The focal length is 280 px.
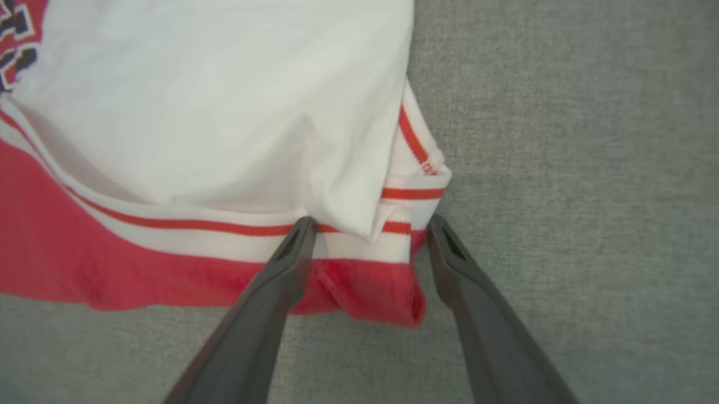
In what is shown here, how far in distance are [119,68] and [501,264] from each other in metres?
0.165

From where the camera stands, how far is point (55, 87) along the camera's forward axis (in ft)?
0.370

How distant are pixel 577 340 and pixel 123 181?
181 millimetres

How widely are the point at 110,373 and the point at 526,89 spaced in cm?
21.4

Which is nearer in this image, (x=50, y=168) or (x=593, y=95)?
(x=593, y=95)

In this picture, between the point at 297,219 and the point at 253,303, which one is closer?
the point at 253,303

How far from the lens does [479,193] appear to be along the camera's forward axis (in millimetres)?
94

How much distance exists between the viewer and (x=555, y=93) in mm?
90

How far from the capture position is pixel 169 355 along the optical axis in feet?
0.384

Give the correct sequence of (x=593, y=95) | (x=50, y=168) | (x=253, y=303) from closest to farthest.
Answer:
(x=253, y=303) → (x=593, y=95) → (x=50, y=168)

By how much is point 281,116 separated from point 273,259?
0.049 metres

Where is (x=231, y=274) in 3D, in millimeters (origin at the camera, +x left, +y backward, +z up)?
(48, -105, -28)

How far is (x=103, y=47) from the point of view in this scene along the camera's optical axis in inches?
4.27

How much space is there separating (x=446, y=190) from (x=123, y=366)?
0.535ft

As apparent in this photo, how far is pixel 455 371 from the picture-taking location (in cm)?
9.9

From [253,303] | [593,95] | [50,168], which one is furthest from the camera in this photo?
[50,168]

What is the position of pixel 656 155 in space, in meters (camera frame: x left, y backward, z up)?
(-0.098, -0.087, 0.015)

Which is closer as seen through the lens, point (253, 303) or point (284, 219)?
point (253, 303)

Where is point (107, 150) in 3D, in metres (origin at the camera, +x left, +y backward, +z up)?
(0.104, -0.111, 0.021)

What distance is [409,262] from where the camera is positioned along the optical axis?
0.303ft

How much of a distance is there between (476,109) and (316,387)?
120 mm

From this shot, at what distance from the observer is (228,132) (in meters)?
0.102

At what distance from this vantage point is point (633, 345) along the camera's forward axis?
0.089 meters
